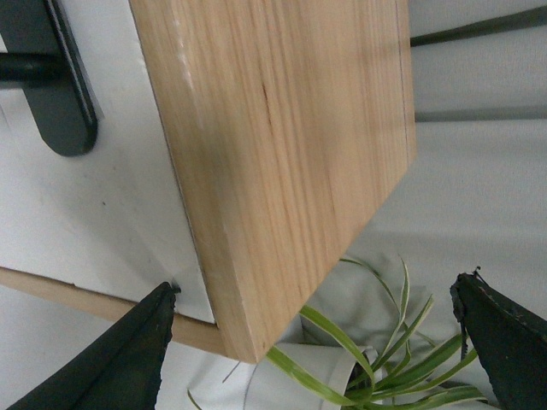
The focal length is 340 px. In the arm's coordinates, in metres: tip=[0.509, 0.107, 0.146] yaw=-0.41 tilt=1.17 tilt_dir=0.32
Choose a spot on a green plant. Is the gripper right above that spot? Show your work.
Green plant: pixel (405, 379)
Where the gripper would land: (284, 284)
Error right in the image ≈ 0.364 m
Error up in the image ≈ -0.140 m
Image right, in the arm's axes = (cos(yaw), sin(yaw)) = (cos(-0.41), sin(-0.41)) = (0.917, -0.399)
Image up, in the arm's axes = (-sin(yaw), cos(yaw)) = (0.399, 0.917)
Move = error right · image right + error up · image up = 0.364 · (0.917, -0.399) + (-0.140) · (0.399, 0.917) = (0.278, -0.274) m
Goal = tip + move = (0.509, 0.107) + (0.278, -0.274) = (0.787, -0.167) m
Distance to move = √(0.278² + (-0.274)²) = 0.390 m
Lined up (within 0.02 m)? 0.390 ≥ 0.02, so no
